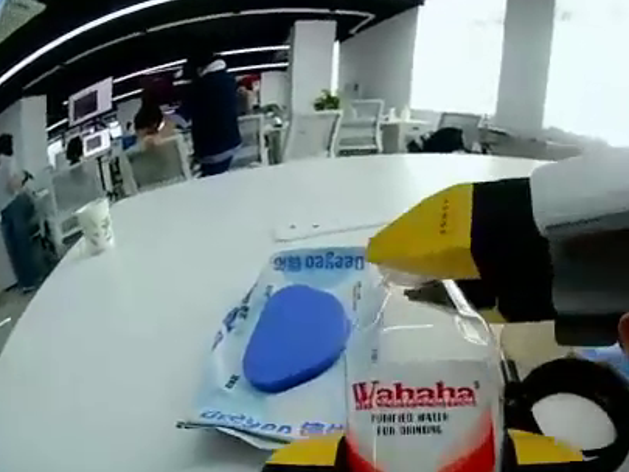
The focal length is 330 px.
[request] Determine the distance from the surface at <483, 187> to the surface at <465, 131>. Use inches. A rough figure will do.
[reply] ~118 inches.
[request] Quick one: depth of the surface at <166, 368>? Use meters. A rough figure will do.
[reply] ~0.23 meters.
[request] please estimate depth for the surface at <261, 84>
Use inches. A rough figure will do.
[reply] ~206 inches.
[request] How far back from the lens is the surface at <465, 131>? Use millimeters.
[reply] ~2636 millimeters.
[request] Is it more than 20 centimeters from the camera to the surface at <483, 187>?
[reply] No.
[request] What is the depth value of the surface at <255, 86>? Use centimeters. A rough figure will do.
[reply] ~523 centimeters.
